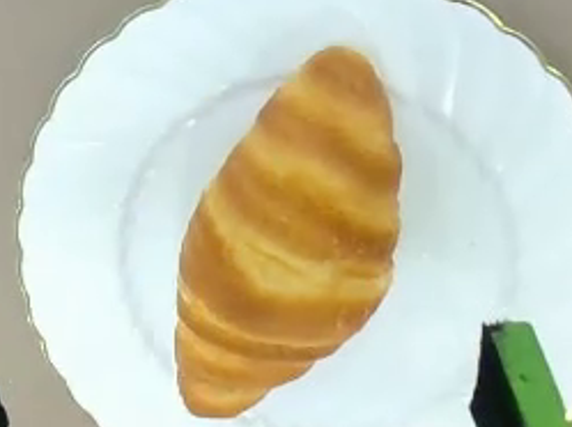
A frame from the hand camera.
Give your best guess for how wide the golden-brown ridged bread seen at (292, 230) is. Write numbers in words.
Sixty-six millimetres
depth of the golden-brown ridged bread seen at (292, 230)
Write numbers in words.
Two hundred fifty millimetres
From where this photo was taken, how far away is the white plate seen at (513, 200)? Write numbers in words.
Two hundred sixty-six millimetres
